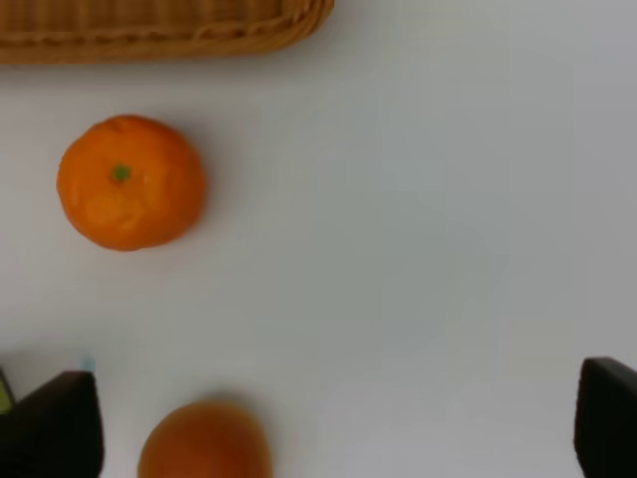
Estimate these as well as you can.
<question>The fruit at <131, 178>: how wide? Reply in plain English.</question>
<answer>Measured across, the fruit at <131, 178> comes to 0.073 m.</answer>
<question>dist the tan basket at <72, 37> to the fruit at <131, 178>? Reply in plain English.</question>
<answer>Going straight from the tan basket at <72, 37> to the fruit at <131, 178> covers 0.076 m.</answer>
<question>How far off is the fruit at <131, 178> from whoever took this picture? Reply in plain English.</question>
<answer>The z-distance from the camera to the fruit at <131, 178> is 0.305 m.</answer>
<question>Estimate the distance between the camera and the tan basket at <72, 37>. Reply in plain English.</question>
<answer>From the viewpoint of this photo, the tan basket at <72, 37> is 0.302 m away.</answer>
